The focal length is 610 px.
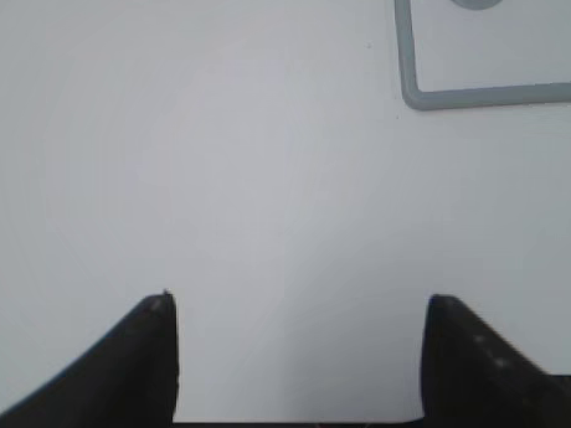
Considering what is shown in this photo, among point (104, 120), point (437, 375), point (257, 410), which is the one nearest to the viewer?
point (437, 375)

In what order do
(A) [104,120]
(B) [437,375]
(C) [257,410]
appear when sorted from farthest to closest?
1. (A) [104,120]
2. (C) [257,410]
3. (B) [437,375]

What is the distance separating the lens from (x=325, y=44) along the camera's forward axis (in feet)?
1.17

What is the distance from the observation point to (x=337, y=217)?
342mm

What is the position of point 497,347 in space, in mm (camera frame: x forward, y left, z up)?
(97, -33, -21)

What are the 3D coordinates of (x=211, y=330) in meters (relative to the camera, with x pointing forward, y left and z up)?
(0.337, 0.040, -0.064)

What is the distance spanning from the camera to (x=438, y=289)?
1.094 feet

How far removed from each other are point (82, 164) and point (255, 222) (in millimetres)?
106

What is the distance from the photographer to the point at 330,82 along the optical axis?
1.157 feet

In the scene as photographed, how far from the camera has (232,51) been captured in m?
0.36

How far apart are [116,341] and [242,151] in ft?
0.85

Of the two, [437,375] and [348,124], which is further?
[348,124]

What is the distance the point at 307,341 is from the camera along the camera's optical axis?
33.4 cm

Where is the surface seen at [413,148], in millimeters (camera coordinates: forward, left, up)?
(345, -73, 38)

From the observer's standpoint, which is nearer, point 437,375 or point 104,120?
point 437,375

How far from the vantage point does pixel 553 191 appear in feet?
1.11

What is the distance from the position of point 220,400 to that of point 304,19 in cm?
22.2

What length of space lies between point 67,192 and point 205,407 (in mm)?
143

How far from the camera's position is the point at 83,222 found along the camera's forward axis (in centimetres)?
34.9

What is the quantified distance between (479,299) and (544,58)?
14.1 cm

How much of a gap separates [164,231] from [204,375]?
8.2 centimetres

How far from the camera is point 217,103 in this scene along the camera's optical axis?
35.5cm
